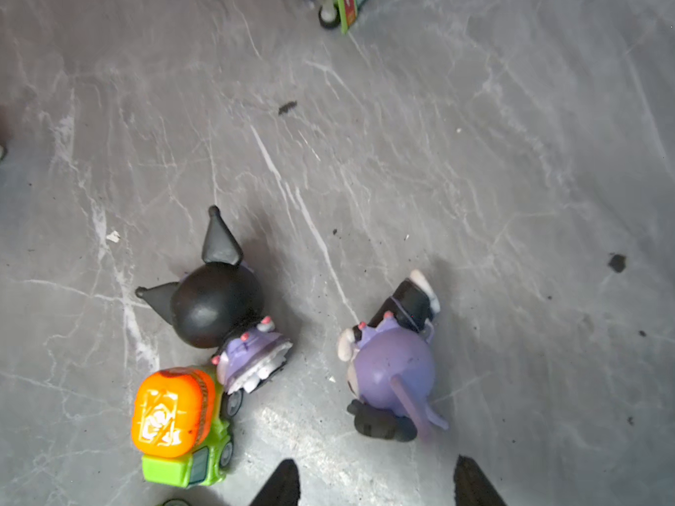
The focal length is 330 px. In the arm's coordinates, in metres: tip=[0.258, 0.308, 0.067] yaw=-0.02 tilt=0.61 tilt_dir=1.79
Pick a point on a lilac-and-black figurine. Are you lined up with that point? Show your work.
Lilac-and-black figurine: at (385, 347)
Going straight down, the gripper lands at: (381, 452)
Error right in the picture ≈ 0.001 m
Error up in the picture ≈ 0.033 m
Picture right, in the arm's axes = (cos(yaw), sin(yaw)) = (cos(-0.02), sin(-0.02)) = (1.000, -0.020)
Picture up, in the arm's axes = (-sin(yaw), cos(yaw)) = (0.020, 1.000)
Move = error right * picture right + error up * picture up = 0.001 * (1.000, -0.020) + 0.033 * (0.020, 1.000) = (0.002, 0.033) m
New position = tip + move = (0.258, 0.308) + (0.002, 0.033) = (0.260, 0.341) m
Distance to move = sqrt(0.002^2 + 0.033^2) = 0.033 m
Lined up (within 0.02 m)? 0.033 >= 0.02, so no
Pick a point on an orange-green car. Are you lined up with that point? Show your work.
Orange-green car: at (181, 431)
Going straight down, the gripper lands at: (381, 452)
Error right in the picture ≈ -0.075 m
Error up in the picture ≈ 0.003 m
Picture right, in the arm's axes = (cos(yaw), sin(yaw)) = (cos(-0.02), sin(-0.02)) = (1.000, -0.020)
Picture up, in the arm's axes = (-sin(yaw), cos(yaw)) = (0.020, 1.000)
Move = error right * picture right + error up * picture up = -0.075 * (1.000, -0.020) + 0.003 * (0.020, 1.000) = (-0.075, 0.005) m
New position = tip + move = (0.258, 0.308) + (-0.075, 0.005) = (0.183, 0.313) m
Distance to move = sqrt((-0.075)^2 + 0.005^2) = 0.075 m
Lined up (within 0.02 m)? 0.075 >= 0.02, so no
